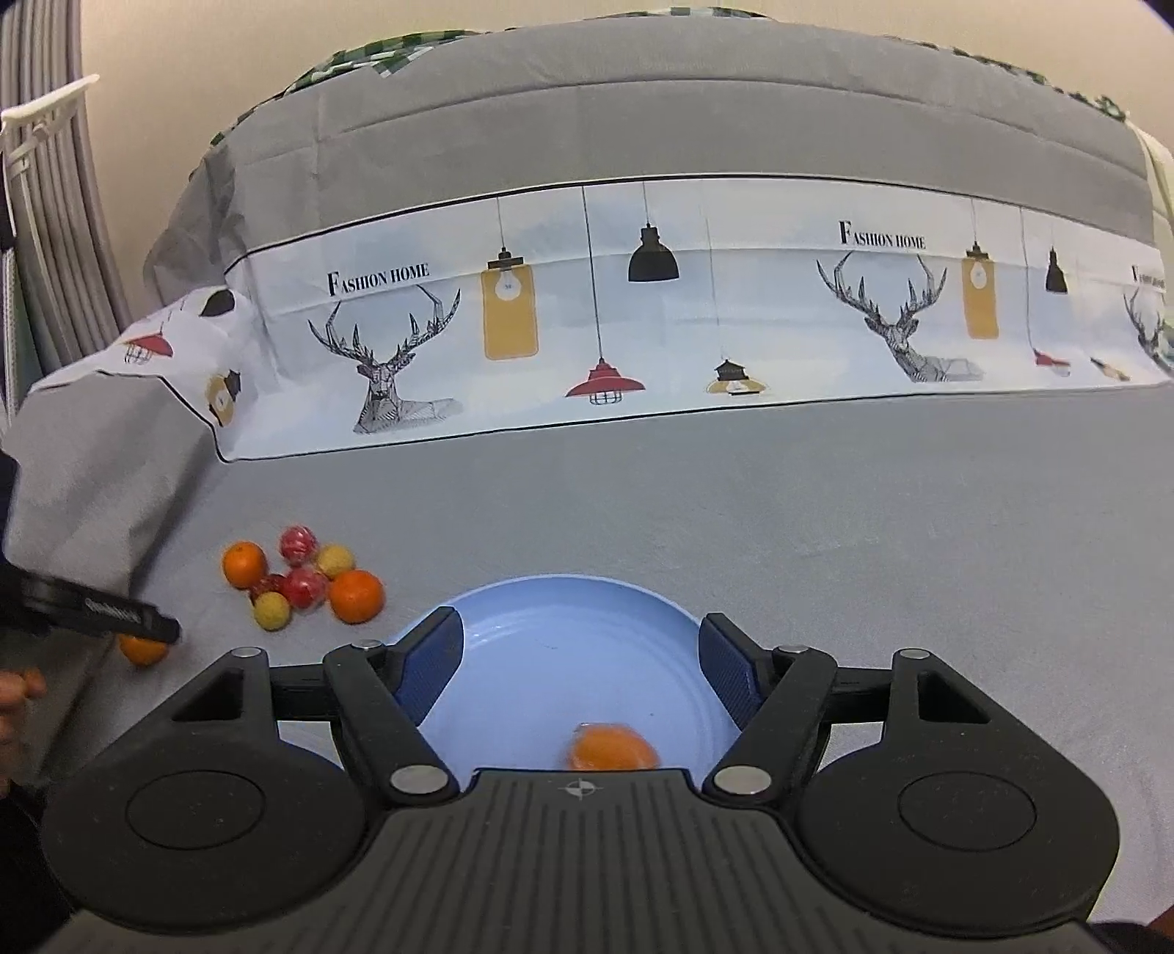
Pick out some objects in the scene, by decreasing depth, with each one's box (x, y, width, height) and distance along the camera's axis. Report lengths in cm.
red round fruit: [279, 525, 39, 42]; 37.7 cm
yellow round fruit: [316, 543, 40, 37]; 36.7 cm
orange fruit: [222, 541, 46, 49]; 36.3 cm
red round fruit: [248, 574, 37, 28]; 35.1 cm
red round fruit: [281, 567, 48, 44]; 34.2 cm
orange fruit: [329, 569, 56, 55]; 33.3 cm
yellow round fruit: [252, 591, 40, 41]; 32.8 cm
blue plate: [420, 575, 317, 211]; 29.5 cm
orange fruit: [117, 634, 52, 33]; 29.3 cm
orange fruit: [568, 724, 92, 48]; 21.5 cm

